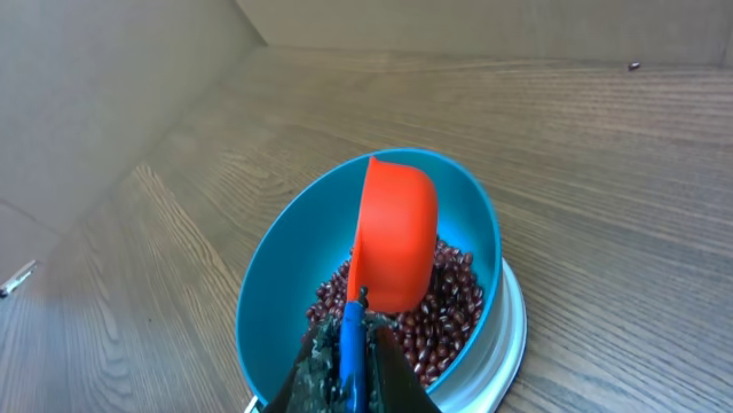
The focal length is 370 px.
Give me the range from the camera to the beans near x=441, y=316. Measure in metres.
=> The beans near x=441, y=316 sits about 0.224 metres away.
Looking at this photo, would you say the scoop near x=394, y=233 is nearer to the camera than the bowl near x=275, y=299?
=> Yes
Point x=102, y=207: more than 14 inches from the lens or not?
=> Yes
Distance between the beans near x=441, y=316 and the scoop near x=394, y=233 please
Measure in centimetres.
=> Approximately 10.7 centimetres.
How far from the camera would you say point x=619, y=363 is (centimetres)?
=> Estimated at 21.0 centimetres.
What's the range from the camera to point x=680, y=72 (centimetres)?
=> Looks like 29.8 centimetres.
